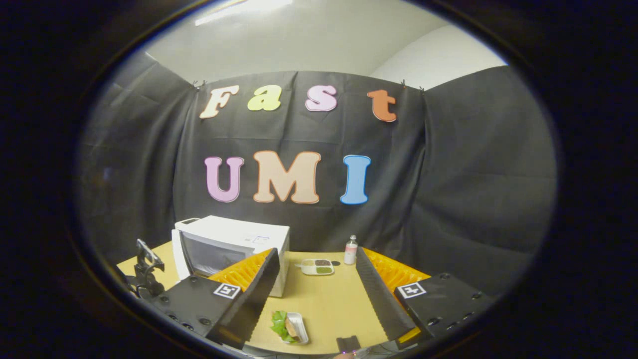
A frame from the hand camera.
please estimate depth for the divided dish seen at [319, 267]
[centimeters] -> 71.3 centimeters
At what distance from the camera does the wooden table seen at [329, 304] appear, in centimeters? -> 44.2 centimeters
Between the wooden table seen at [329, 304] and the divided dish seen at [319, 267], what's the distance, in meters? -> 0.277 meters
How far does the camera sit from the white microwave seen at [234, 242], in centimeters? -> 45.0 centimeters
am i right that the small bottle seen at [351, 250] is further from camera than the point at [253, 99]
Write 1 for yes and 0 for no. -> 0
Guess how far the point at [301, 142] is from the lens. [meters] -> 0.894 meters
